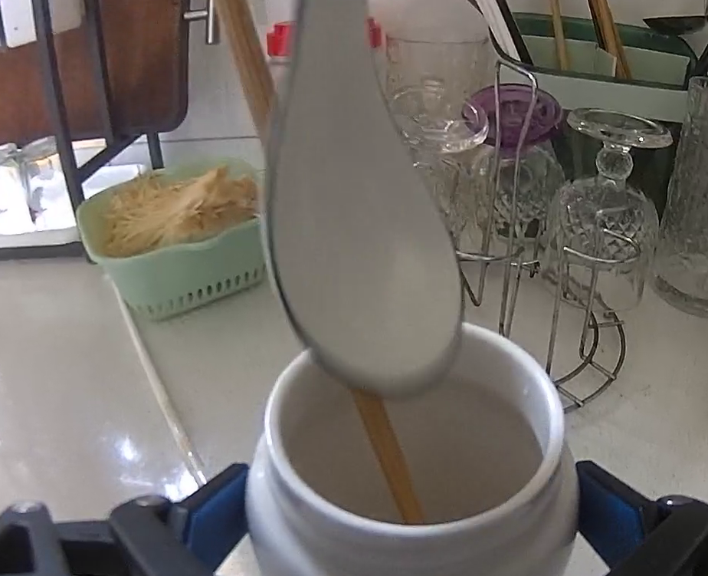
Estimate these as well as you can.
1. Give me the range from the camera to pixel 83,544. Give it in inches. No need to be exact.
3 in
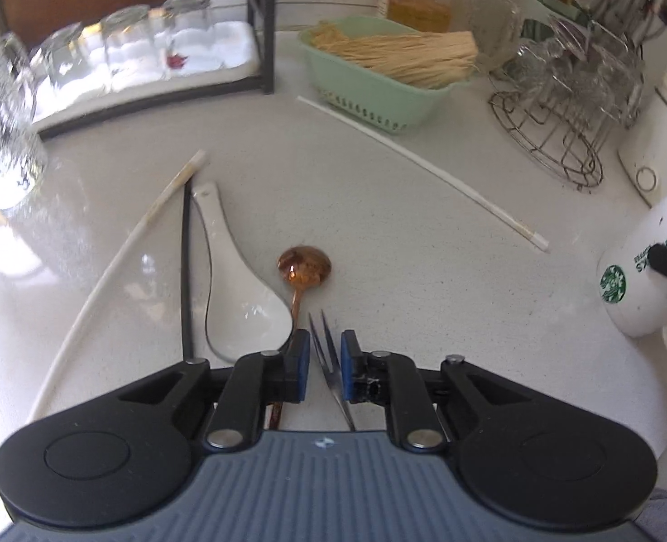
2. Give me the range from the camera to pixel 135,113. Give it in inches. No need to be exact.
10 in
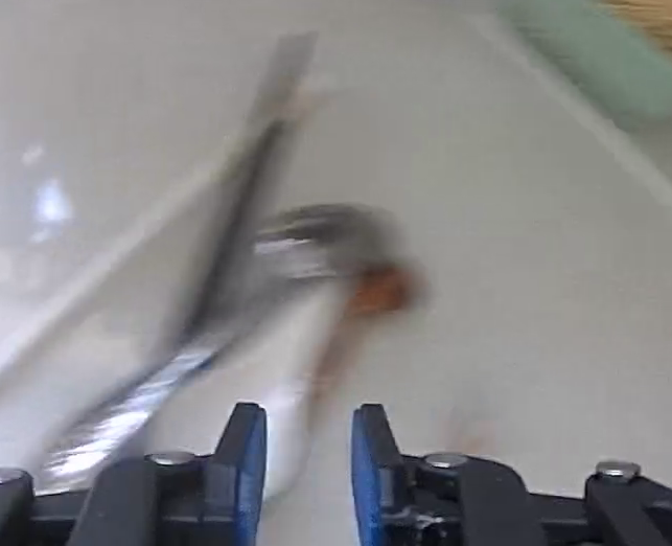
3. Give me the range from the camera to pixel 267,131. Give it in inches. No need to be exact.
12 in
